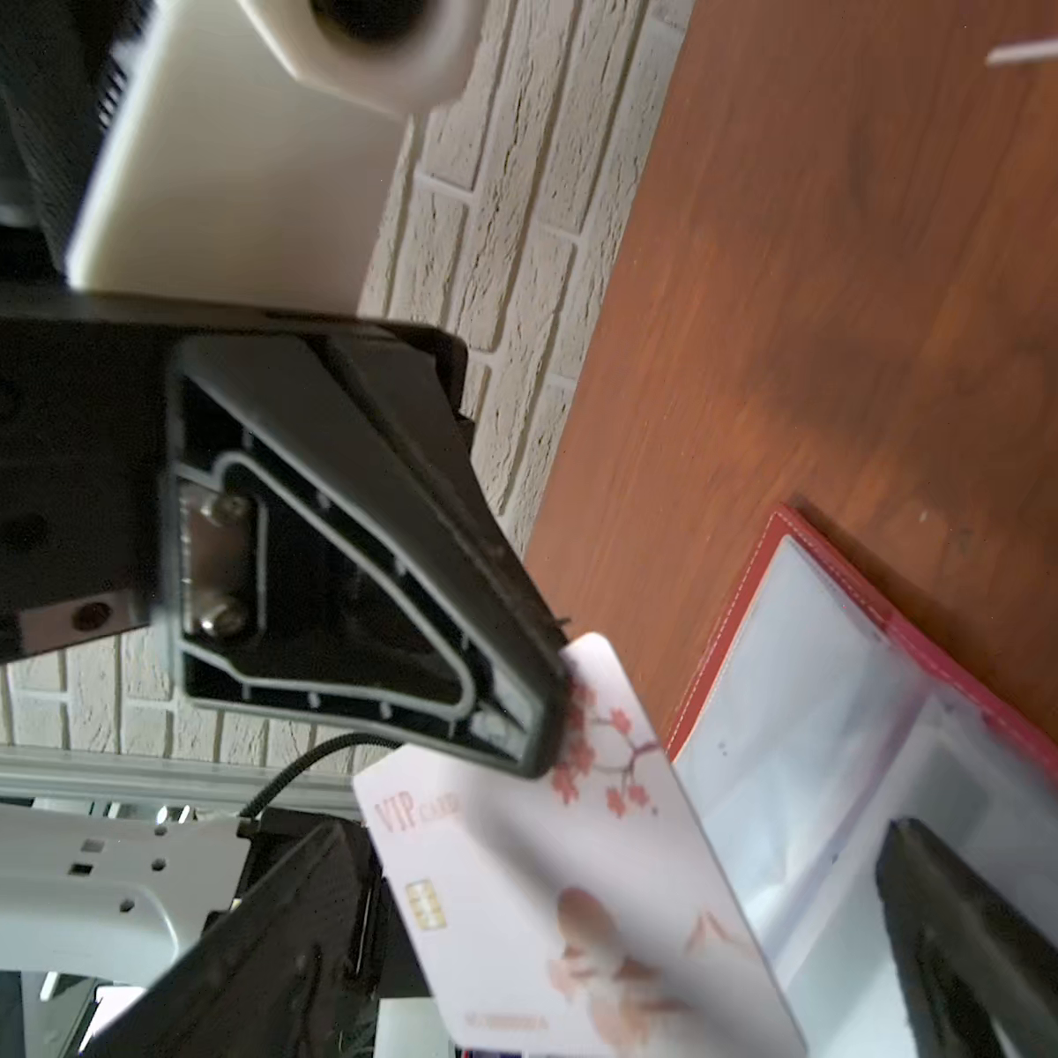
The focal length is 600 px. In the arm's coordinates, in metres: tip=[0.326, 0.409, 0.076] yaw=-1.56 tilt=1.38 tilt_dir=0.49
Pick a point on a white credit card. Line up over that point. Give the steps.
White credit card: at (563, 880)
Spot straight below the gripper: (608, 856)
Error right in the picture ≈ 0.002 m
Error up in the picture ≈ -0.003 m
Picture right, in the arm's axes = (cos(yaw), sin(yaw)) = (cos(-1.56), sin(-1.56)) = (0.011, -1.000)
Picture up, in the arm's axes = (-sin(yaw), cos(yaw)) = (1.000, 0.011)
Move = error right · picture right + error up · picture up = 0.002 · (0.011, -1.000) + (-0.003) · (1.000, 0.011) = (-0.003, -0.002) m
Target = tip + move = (0.326, 0.409) + (-0.003, -0.002) = (0.323, 0.407) m
Length of the move = √((-0.003)² + (-0.002)²) = 0.004 m
Lined up already (within 0.02 m)? 0.004 < 0.02, so yes
